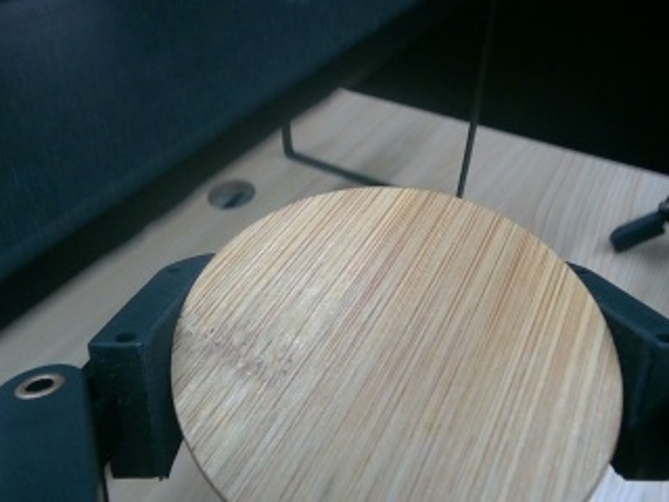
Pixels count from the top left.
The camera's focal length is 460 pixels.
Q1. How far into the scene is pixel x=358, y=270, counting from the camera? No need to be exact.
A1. 3 inches

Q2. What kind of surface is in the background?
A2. A light wood-grain tabletop

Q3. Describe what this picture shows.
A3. A round piece of light striped wood sits between the two dark jaws of a gripper, above a pale wood-grain surface.

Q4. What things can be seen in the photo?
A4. Round wooden disc, dark gripper jaws, thin dark metal frame, table

